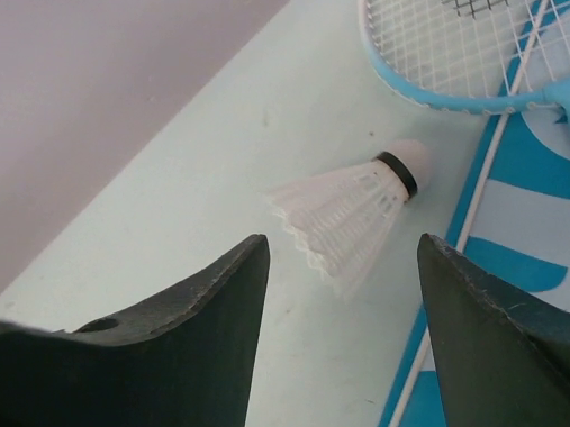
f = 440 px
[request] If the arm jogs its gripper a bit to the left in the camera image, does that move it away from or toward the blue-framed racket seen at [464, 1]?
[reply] Away from
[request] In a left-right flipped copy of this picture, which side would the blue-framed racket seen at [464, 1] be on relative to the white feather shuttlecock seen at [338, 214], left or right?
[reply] Left
